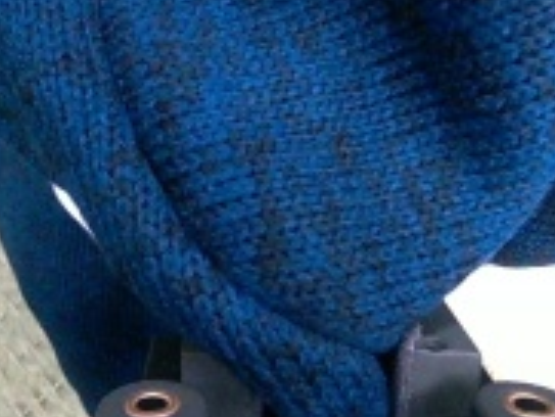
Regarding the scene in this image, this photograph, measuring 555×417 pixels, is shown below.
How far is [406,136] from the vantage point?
8.0cm

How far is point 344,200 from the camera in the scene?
79 mm

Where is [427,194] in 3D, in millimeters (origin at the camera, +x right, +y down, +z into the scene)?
(18, -2, 80)

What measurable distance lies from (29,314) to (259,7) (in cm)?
30.4

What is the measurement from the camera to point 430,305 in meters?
0.082

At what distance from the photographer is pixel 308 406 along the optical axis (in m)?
0.079

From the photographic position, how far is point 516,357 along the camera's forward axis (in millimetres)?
359

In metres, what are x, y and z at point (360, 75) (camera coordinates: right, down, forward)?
(0.010, -0.016, 0.081)

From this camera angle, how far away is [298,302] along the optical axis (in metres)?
0.077

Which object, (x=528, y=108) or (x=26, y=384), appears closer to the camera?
(x=528, y=108)

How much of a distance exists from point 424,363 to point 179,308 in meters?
0.030

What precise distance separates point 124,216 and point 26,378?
296 millimetres

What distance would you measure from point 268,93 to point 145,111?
1.4cm

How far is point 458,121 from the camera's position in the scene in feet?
0.261

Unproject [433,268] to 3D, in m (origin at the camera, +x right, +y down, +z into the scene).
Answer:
(0.019, 0.007, 0.080)

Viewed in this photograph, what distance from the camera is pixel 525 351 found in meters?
0.360

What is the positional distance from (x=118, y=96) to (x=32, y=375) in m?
0.298

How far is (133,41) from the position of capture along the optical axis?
78mm

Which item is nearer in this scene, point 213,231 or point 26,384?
point 213,231

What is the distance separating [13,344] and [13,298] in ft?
0.081
